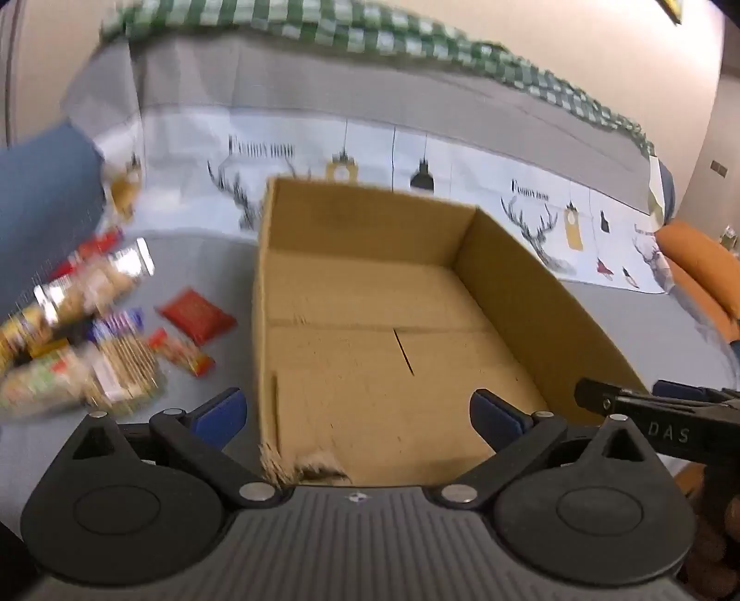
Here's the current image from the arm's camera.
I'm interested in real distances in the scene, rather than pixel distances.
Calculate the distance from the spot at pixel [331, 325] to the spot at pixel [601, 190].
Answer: The vector from the spot at pixel [331, 325] to the spot at pixel [601, 190] has a length of 935 millimeters.
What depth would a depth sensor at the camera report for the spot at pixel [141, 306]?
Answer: The camera is separated from the spot at pixel [141, 306] by 329 millimeters.
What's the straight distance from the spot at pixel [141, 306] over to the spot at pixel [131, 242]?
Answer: The direct distance between the spot at pixel [141, 306] and the spot at pixel [131, 242] works out to 147 millimeters.
